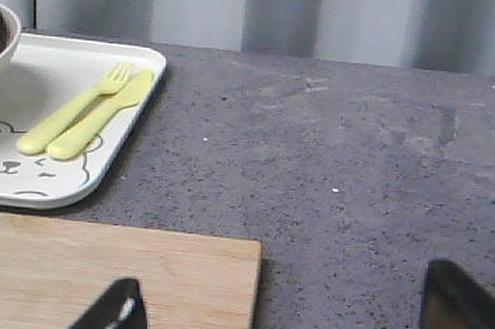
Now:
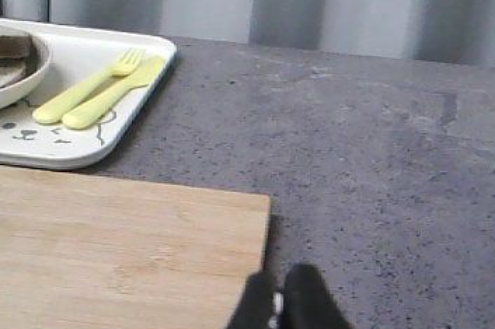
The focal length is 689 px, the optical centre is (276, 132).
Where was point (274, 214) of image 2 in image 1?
[265, 260]
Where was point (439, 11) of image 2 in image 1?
[438, 17]
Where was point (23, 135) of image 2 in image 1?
[5, 167]
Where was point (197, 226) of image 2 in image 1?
[184, 280]
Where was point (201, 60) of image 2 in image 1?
[192, 73]
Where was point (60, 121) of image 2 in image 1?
[45, 150]
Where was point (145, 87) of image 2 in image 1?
[133, 107]
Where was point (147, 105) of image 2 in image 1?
[136, 128]
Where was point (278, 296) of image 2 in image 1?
on the gripper
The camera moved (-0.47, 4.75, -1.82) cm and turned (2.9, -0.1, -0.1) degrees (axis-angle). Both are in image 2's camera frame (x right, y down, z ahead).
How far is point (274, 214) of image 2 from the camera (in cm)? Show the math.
Match in image 1: (265, 260)
Lens distortion: small
Without the rotation = (265, 260) rotated by (-2.9, 0.1, 0.1) degrees = (266, 296)
Parallax in y = 296 - 214 = 82 px
Pixels from centre = 296 - 132 = 164 px
Depth = (focal length * move down - pixels from centre * move ahead) / parallax = (689 * 4.75 - 164 * (-1.82)) / 82 = (3272.75 - (-298.48)) / 82 = 3571.23 / 82 = 43.6 cm
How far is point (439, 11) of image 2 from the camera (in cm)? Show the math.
Match in image 1: (438, 17)
Lens distortion: small
Without the rotation = (438, 17) rotated by (-2.9, 0.1, 0.1) degrees = (438, 53)
Parallax in y = 53 - 11 = 42 px
Pixels from centre = 53 - 132 = -79 px
Depth = (focal length * move down - pixels from centre * move ahead) / parallax = (689 * 4.75 - (-79) * (-1.82)) / 42 = (3272.75 - 143.78) / 42 = 3128.97 / 42 = 74.5 cm
